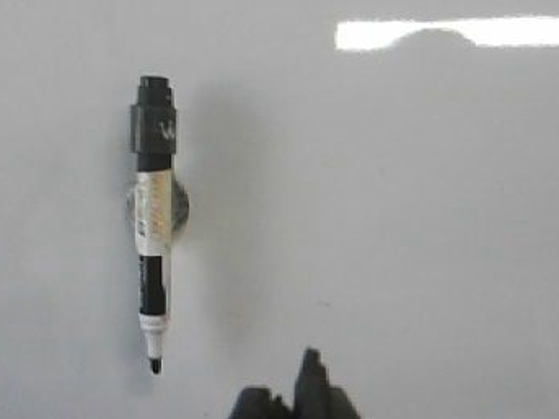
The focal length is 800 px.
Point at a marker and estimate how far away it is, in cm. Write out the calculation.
Location: (152, 111)
Opposite edges: (153, 77), (153, 370)
Apparent size = 370 − 77 = 293 px
Physical size ≈ 13.7 cm
Depth = focal length × physical size ÷ apparent size = 800 × 13.7 ÷ 293 = 37.4 cm
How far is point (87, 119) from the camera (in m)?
0.386
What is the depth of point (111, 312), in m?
0.402
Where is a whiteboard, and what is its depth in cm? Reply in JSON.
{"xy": [540, 248], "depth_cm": 39.7}
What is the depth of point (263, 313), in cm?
40.2
